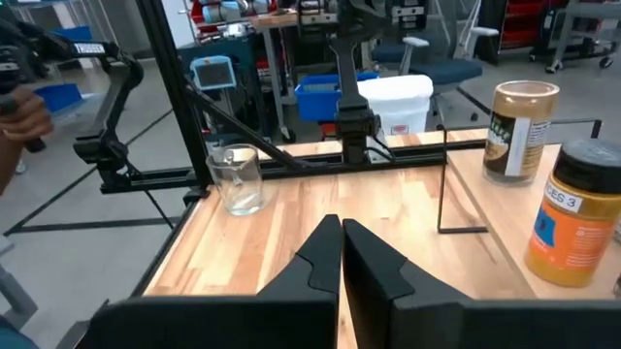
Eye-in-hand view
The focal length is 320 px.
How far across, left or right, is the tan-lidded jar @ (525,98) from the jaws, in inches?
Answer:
That's 8 inches to the right.
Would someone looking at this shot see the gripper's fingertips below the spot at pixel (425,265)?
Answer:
No.
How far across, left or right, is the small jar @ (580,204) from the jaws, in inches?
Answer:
That's 7 inches to the right.
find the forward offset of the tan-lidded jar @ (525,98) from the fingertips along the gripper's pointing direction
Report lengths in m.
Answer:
The tan-lidded jar @ (525,98): 0.24 metres.
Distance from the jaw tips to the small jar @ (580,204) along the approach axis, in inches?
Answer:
Still 4 inches.
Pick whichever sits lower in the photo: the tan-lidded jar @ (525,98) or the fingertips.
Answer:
The fingertips are lower in the photo.
